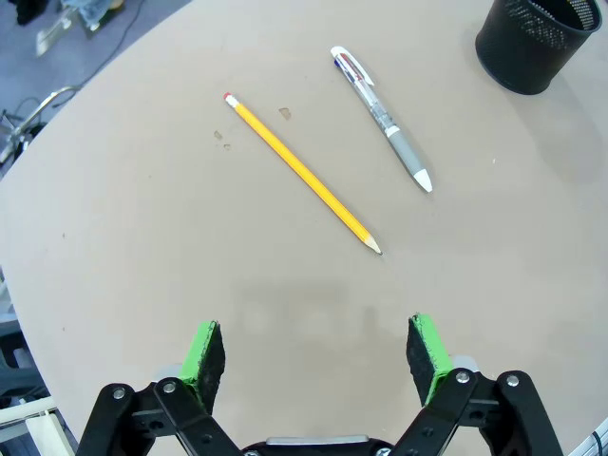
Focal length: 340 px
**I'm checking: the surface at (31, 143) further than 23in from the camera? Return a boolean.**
False

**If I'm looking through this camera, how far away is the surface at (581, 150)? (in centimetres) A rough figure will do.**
22cm

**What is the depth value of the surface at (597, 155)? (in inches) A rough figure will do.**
9in

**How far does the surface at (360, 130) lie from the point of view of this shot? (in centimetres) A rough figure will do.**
26cm

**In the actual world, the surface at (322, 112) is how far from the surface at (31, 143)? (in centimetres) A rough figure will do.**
35cm

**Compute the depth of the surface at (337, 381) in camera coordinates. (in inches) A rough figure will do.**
9in

